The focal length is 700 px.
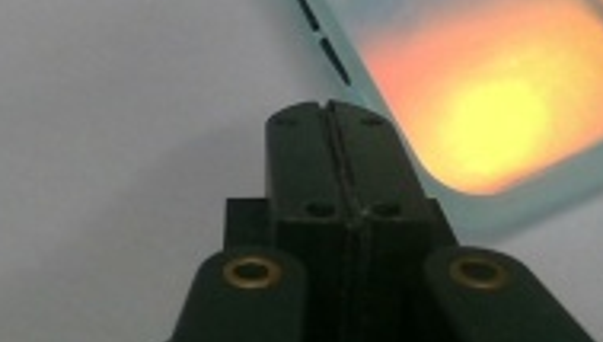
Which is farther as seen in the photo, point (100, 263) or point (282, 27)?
point (282, 27)

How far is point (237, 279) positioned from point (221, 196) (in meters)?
0.05

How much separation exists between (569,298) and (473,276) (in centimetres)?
4.8

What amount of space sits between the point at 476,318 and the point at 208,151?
0.07 m

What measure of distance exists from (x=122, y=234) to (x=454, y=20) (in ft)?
0.24

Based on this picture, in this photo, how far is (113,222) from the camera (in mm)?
116

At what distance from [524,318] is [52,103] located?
9.3 cm

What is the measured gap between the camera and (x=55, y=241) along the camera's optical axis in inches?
4.51

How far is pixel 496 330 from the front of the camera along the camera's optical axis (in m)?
0.07

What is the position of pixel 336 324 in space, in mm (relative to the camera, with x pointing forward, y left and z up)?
(79, -4, -17)

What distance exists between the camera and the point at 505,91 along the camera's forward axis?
12.6 cm

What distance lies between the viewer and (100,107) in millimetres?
126

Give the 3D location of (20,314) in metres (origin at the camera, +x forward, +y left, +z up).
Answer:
(0.109, 0.045, -0.023)

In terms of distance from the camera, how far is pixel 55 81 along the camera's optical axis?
0.13m

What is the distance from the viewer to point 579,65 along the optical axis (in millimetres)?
128

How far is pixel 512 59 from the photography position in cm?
12.8

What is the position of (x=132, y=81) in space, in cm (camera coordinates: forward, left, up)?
(12.8, 3.2, 1.7)

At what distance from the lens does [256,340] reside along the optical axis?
0.204ft

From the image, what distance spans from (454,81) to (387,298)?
60mm

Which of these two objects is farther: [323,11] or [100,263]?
[323,11]
